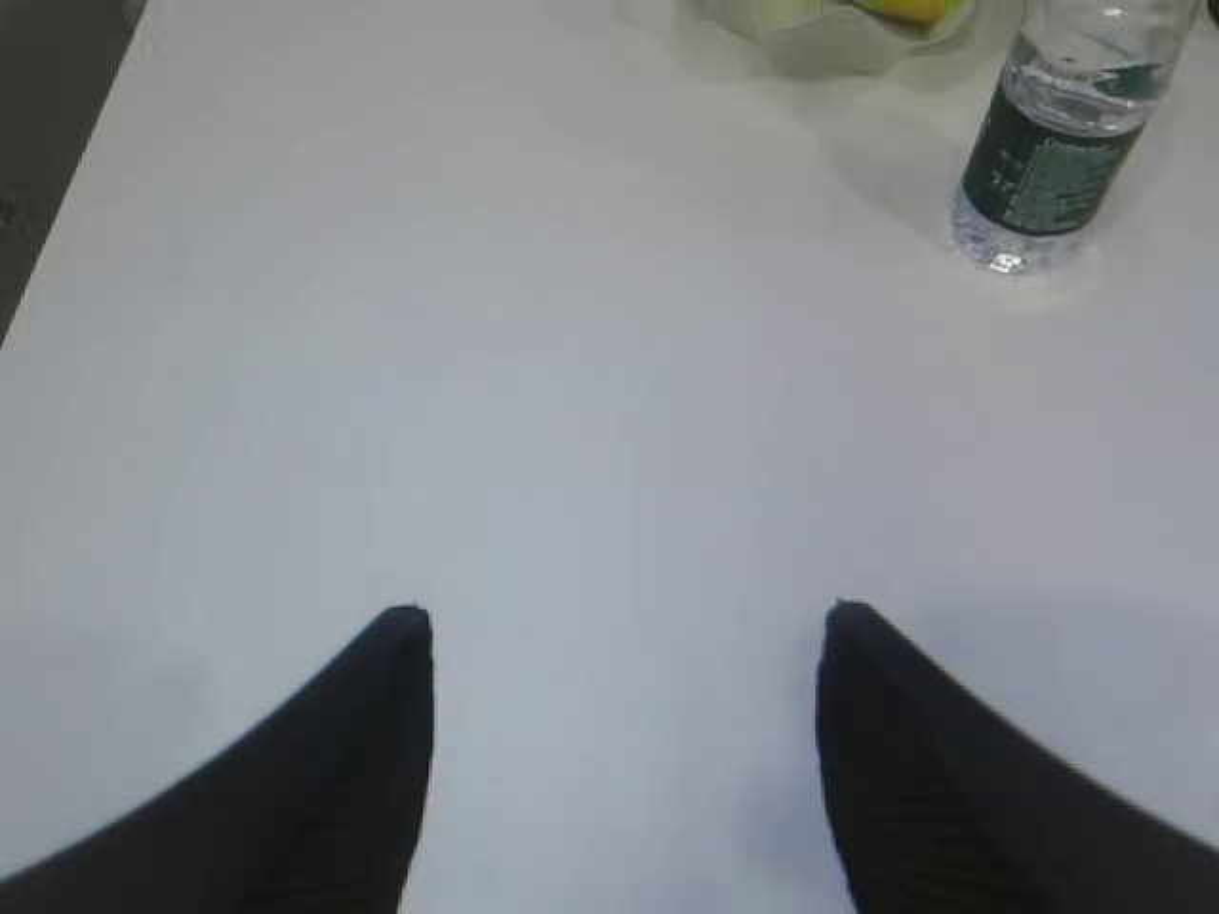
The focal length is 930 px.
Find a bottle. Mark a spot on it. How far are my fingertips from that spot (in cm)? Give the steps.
Where the fingertips would meet: at (627, 672), depth ~ 12.0 cm
Bottle: at (1090, 65), depth ~ 34.5 cm
Ahead = object depth - fingertip depth = 34.5 - 12.0 = 22.5 cm
Right of the fingertips ~ 17.3 cm
Down from the fingertips ~ -16.3 cm
Total distance = sqrt(ahead**2 + right**2 + down**2) = sqrt(22.5**2 + 17.3**2 + (-16.3)**2) = 32.7 cm
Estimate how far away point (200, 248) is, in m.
0.455
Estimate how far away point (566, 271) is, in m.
0.442
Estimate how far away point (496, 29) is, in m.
0.535
